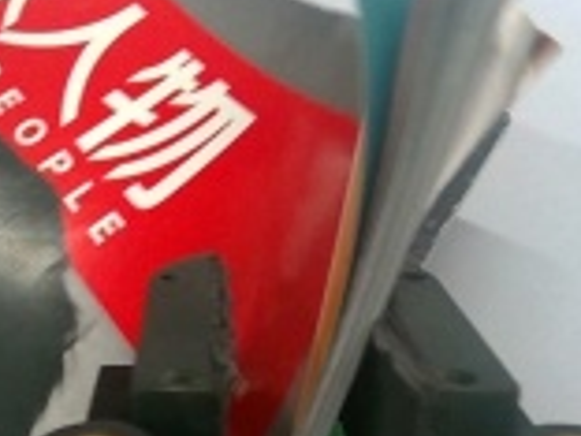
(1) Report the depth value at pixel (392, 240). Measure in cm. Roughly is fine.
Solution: ~9 cm
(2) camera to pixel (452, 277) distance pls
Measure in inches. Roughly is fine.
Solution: ~7 in
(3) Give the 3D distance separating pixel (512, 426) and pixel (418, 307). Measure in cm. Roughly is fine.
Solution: ~2 cm
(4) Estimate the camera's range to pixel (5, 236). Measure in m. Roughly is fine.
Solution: ~0.14 m
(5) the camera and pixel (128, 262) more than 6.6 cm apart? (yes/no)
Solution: Yes
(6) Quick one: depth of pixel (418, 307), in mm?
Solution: ~93 mm
